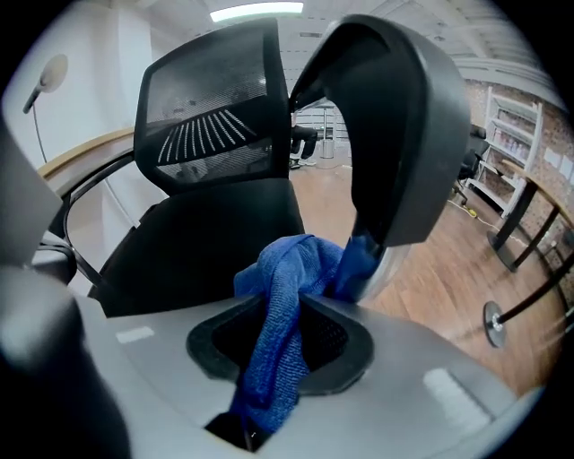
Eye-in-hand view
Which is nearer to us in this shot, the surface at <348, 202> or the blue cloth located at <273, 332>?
the blue cloth located at <273, 332>
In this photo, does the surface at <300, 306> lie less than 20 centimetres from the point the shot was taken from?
yes
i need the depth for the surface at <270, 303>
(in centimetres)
approx. 8.7 centimetres
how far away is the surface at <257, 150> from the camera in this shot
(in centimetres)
approx. 32.4 centimetres
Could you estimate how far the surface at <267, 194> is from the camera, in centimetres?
approx. 33.6 centimetres
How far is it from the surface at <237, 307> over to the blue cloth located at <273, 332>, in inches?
approx. 1.2 inches
